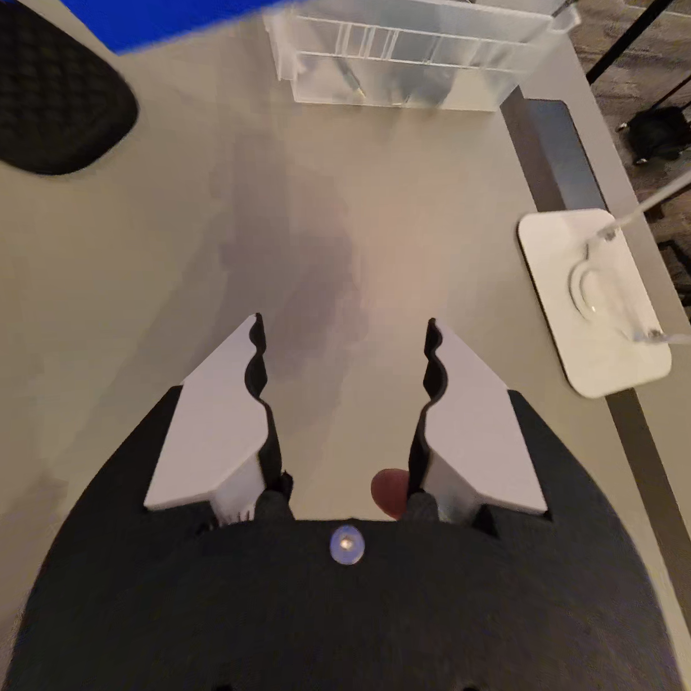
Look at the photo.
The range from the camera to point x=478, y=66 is 313 mm.
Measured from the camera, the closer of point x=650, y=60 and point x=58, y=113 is point x=58, y=113.
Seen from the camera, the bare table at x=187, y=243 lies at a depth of 260 mm.
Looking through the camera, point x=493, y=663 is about 38 mm away.
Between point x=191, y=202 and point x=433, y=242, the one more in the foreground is point x=191, y=202.
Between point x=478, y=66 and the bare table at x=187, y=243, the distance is 358 mm.
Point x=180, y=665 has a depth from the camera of 38 mm.
